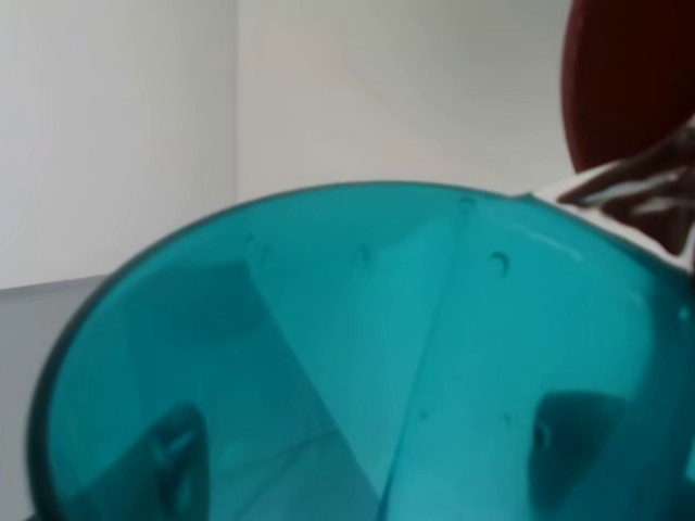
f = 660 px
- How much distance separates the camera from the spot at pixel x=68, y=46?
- 530 mm
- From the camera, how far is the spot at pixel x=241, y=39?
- 569 mm
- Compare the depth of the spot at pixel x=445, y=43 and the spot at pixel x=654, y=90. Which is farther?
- the spot at pixel x=445, y=43
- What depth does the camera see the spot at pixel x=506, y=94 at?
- 284 mm
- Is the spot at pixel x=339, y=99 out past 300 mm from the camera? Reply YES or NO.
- YES
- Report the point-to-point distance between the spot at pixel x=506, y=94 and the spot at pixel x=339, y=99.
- 163 mm
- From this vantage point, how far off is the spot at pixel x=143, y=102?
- 593 mm
